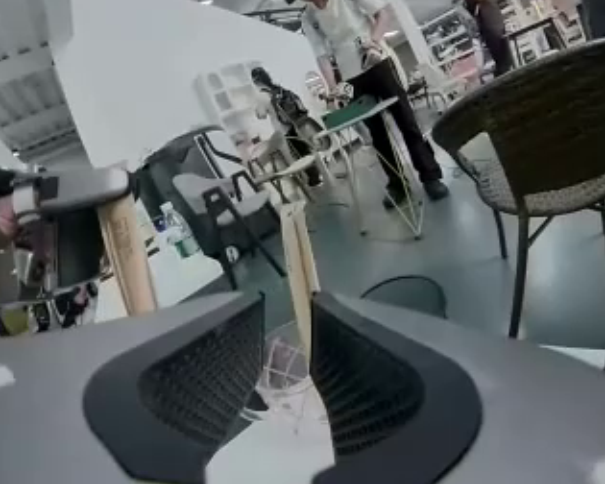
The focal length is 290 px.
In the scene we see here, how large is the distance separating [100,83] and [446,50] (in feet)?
17.142

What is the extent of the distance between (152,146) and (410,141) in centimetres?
228.3

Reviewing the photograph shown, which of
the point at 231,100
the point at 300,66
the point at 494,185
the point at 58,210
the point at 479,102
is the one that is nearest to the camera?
the point at 58,210

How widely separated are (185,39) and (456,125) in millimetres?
3488

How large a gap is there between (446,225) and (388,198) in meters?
0.560

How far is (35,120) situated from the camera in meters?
2.735

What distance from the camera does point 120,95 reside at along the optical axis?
7.368 ft

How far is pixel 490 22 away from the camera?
209.4cm

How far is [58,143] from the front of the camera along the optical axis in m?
3.400

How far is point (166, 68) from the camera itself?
2.573 metres

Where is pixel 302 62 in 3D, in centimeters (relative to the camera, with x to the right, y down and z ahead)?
(1.5, -261.4, 371.4)

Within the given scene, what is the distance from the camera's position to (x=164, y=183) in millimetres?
2073

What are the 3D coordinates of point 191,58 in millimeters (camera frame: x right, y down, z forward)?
(-1319, -2062, 2765)

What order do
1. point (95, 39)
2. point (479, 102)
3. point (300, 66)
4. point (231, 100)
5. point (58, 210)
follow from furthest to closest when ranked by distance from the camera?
point (300, 66), point (231, 100), point (95, 39), point (479, 102), point (58, 210)

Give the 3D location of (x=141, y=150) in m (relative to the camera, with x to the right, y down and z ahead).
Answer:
(-1.510, -0.779, 2.387)

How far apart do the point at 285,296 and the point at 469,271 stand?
2.894ft

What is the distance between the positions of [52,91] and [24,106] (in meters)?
0.465

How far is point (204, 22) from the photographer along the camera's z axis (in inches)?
111.04

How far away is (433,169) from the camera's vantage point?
1.617 meters

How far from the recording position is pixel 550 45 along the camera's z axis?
3226mm

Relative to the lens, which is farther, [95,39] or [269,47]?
[269,47]

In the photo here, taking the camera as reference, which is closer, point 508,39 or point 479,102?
point 479,102

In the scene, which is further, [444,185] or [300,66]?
[300,66]
